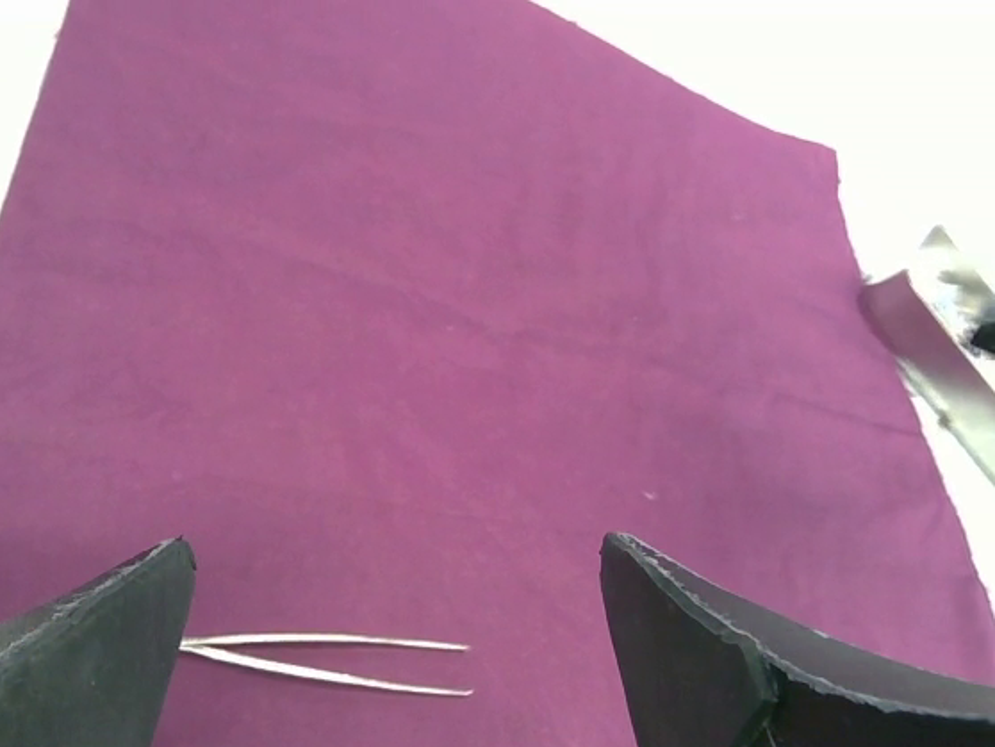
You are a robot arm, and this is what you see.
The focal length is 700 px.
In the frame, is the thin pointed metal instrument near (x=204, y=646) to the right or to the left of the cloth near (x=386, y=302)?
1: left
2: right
1: left
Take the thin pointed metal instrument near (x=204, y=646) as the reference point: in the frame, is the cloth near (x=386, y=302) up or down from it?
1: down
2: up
2: up
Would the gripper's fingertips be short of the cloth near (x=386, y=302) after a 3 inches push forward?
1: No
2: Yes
2: Yes
